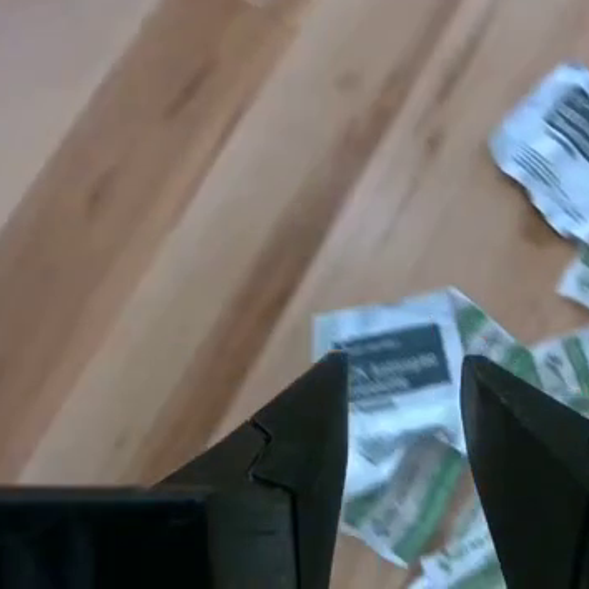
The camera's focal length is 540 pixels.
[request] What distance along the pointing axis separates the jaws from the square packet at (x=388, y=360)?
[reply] 6.0 cm
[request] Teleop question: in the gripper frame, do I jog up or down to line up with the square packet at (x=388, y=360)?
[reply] down
